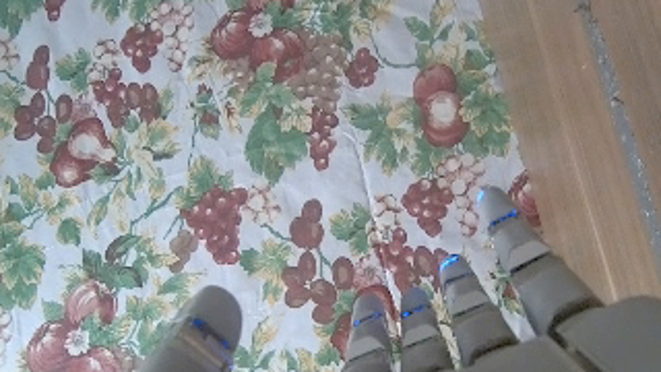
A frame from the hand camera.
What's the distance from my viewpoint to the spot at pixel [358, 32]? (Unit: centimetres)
61.1 cm.
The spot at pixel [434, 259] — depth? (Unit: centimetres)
51.8 cm.
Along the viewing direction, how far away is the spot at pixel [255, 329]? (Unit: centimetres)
54.5 cm.
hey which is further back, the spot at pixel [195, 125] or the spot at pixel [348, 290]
The spot at pixel [195, 125].
